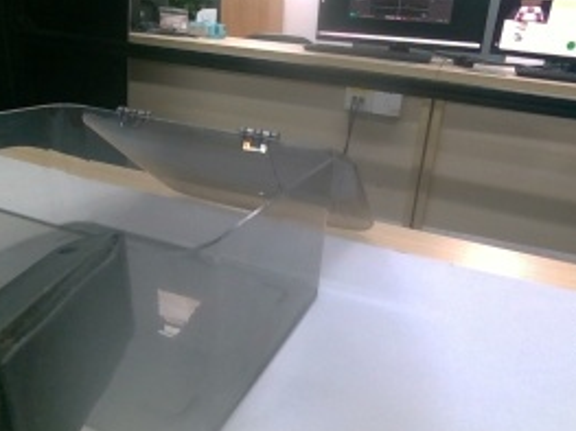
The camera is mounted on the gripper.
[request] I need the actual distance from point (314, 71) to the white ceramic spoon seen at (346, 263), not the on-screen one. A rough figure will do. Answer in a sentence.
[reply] I can't spot any white ceramic spoon.
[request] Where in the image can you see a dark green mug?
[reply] I can't find the dark green mug in this picture.
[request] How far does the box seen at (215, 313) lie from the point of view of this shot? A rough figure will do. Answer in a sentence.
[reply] The depth is 188 mm.
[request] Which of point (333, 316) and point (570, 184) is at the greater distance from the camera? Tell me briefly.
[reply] Point (570, 184), I'd say.
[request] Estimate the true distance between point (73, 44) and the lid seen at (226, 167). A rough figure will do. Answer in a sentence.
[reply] I get 1213 mm.
